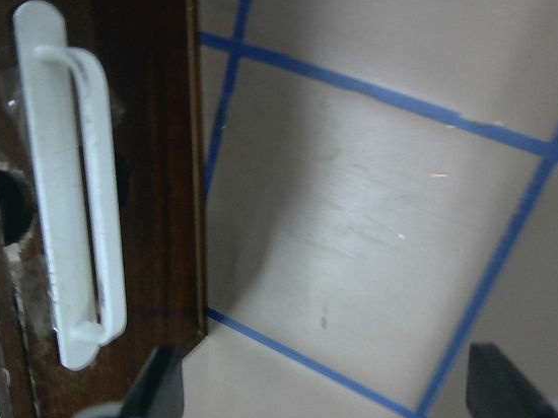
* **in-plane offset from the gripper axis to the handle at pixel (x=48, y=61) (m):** left 0.133, up 0.109
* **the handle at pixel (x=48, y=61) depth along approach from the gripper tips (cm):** 9.7
